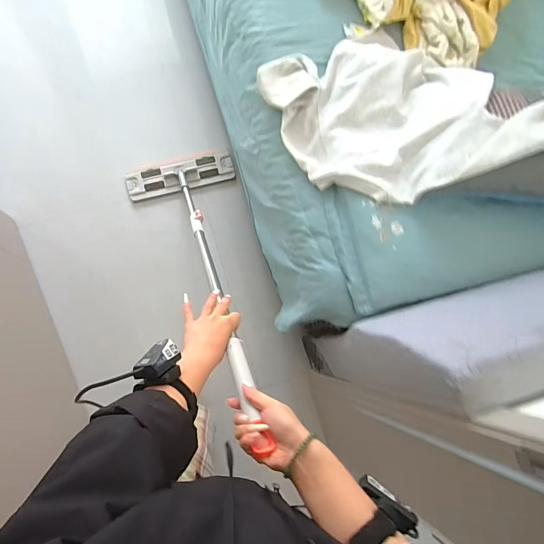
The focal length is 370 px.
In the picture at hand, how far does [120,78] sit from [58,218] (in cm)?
67.6

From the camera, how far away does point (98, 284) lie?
4.300 ft

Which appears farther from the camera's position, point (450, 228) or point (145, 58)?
point (145, 58)

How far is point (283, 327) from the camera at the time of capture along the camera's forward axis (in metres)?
1.120

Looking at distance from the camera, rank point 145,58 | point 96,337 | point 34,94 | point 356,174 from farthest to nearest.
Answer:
1. point 145,58
2. point 34,94
3. point 96,337
4. point 356,174

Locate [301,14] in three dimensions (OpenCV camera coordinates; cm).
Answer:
(6.5, -67.2, 107.9)

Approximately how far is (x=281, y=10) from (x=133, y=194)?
717 mm

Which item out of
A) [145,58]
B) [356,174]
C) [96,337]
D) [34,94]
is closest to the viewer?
[356,174]

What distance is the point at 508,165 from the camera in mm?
875

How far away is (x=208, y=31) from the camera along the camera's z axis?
1.295 metres

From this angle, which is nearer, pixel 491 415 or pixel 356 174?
pixel 491 415

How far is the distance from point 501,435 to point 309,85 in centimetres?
83.7

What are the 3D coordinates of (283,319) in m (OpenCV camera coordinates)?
(0.027, 0.146, 1.121)

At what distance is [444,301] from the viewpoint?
35.62 inches

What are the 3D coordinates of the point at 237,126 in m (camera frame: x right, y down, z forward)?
(-0.120, -0.450, 1.227)

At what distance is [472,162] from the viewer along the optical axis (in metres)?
0.857

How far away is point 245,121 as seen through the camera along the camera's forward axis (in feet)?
3.672

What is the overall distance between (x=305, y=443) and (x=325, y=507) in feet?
0.229

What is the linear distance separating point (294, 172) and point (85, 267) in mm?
836

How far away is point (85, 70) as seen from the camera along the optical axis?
156.1 cm

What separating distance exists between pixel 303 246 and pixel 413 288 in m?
0.270

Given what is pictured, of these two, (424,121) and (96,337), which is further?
(96,337)

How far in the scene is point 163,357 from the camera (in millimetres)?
430
